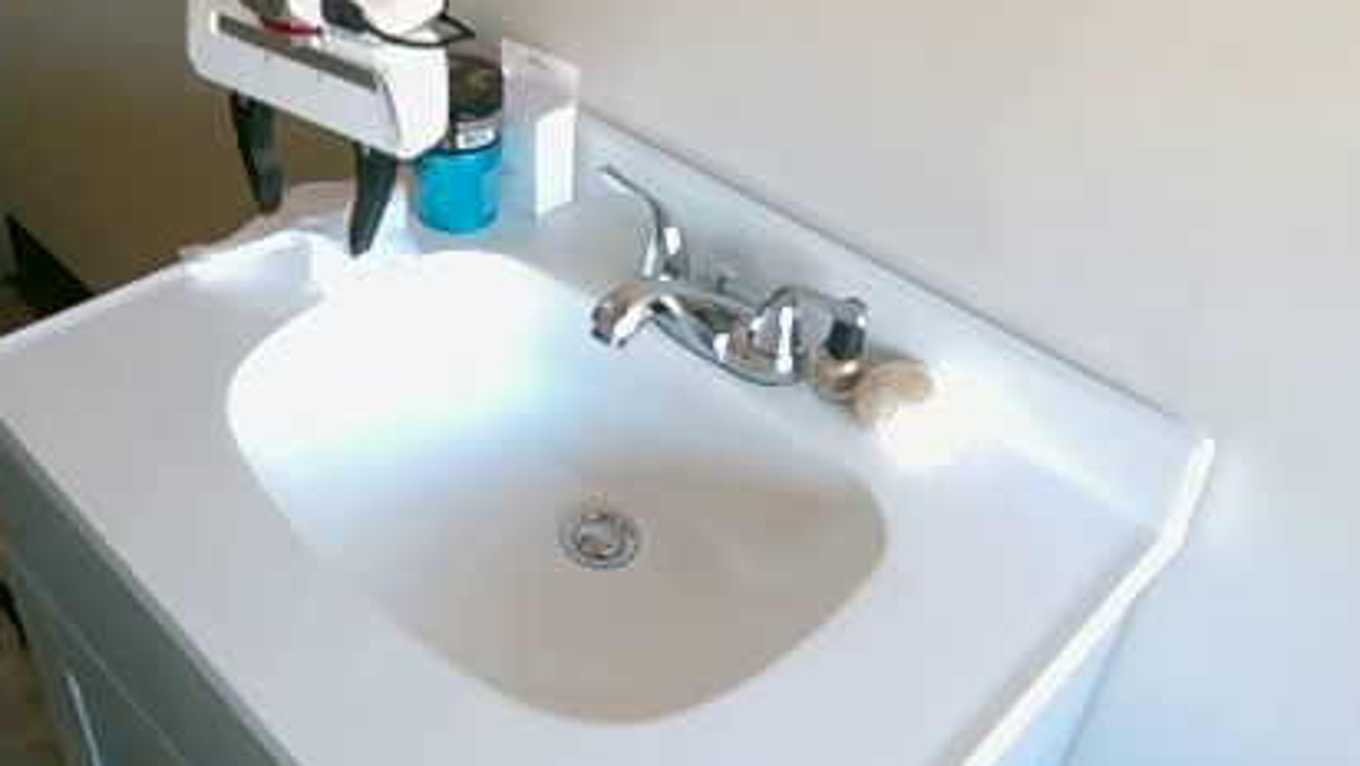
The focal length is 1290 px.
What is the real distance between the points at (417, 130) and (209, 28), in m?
0.175
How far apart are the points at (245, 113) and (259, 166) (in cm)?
3.9
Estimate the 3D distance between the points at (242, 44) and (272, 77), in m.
0.030
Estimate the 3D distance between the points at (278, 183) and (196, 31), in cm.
12.0
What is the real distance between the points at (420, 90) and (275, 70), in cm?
11.4
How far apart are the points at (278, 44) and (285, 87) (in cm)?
2.8
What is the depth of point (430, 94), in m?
0.793
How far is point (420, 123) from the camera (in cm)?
79.3
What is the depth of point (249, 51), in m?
0.844
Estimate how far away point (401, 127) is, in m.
0.788
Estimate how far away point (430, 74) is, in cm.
78.9
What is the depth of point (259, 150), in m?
0.893
